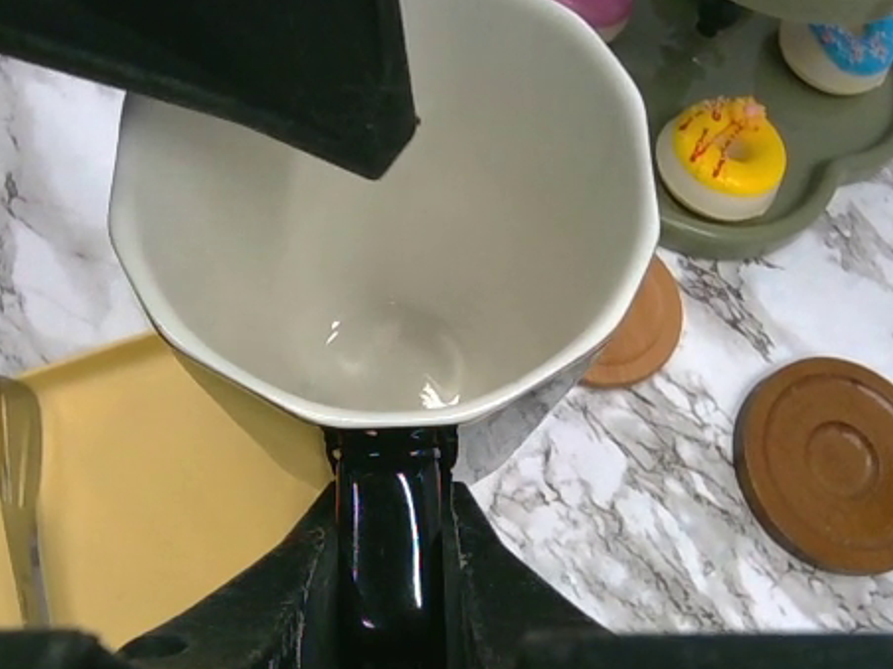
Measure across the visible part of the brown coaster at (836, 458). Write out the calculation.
True span ≈ 10.8 cm
Edges: (788, 365), (889, 568)
Apparent span = √((889 − 788)² + (568 − 365)²) = 227 px
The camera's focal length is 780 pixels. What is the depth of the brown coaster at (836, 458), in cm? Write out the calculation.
Depth = focal length × true span / apparent span = 780 × 10.8 / 227 = 37.1 cm
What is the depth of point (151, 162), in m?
0.121
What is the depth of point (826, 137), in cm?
45.2
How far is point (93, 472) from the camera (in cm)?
32.5
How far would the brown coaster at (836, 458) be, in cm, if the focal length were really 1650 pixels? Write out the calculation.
Depth = focal length × true span / apparent span = 1650 × 10.8 / 227 = 78.5 cm
